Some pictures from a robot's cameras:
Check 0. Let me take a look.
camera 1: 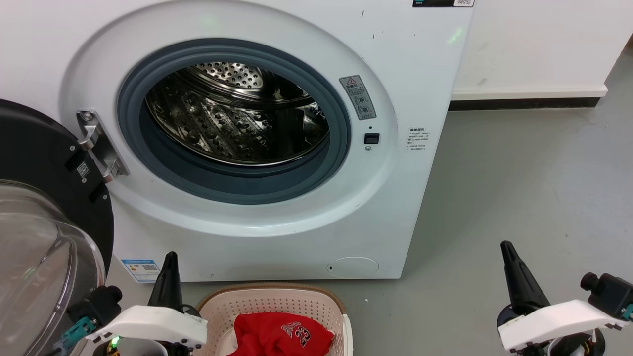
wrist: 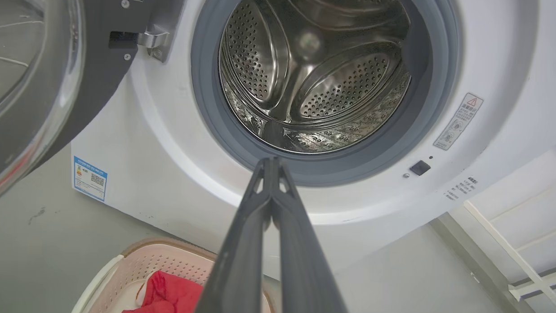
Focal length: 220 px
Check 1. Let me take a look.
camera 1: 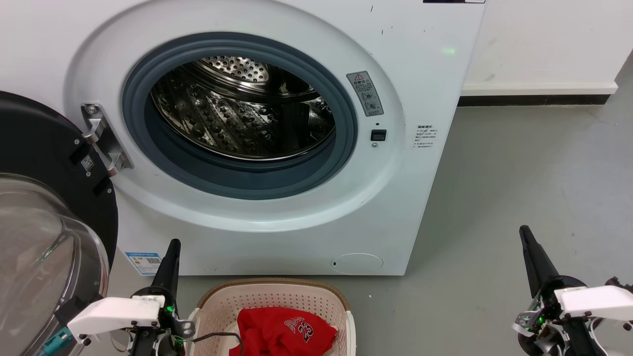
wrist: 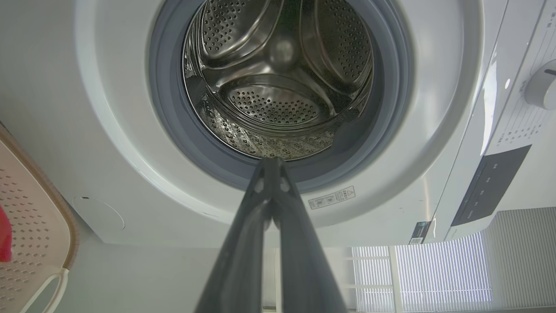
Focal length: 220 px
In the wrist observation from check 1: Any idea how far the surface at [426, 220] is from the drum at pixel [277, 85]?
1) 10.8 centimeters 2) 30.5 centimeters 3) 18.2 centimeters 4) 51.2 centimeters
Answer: 4) 51.2 centimeters
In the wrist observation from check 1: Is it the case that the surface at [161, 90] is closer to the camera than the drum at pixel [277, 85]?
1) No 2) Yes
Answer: 2) Yes
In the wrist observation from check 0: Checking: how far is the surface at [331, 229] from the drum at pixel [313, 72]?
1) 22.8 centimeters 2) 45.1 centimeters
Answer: 2) 45.1 centimeters
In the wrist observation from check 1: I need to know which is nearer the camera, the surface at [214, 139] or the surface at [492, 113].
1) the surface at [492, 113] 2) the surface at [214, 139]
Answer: 1) the surface at [492, 113]
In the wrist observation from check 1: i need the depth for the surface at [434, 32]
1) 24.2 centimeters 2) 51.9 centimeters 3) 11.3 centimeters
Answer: 1) 24.2 centimeters
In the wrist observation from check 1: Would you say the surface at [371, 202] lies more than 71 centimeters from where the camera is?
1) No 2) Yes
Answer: 1) No
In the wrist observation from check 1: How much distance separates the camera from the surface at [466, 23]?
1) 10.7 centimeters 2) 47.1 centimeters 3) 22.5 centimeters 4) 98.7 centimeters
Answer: 3) 22.5 centimeters
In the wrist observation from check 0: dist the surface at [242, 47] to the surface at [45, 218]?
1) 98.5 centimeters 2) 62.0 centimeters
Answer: 2) 62.0 centimeters
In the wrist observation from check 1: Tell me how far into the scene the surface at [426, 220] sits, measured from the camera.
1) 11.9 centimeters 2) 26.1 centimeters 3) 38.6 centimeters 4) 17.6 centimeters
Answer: 3) 38.6 centimeters
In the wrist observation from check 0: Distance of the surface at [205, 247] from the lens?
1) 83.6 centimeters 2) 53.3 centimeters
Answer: 2) 53.3 centimeters
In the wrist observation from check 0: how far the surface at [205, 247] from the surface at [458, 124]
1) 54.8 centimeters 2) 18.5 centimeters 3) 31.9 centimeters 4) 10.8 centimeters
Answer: 1) 54.8 centimeters
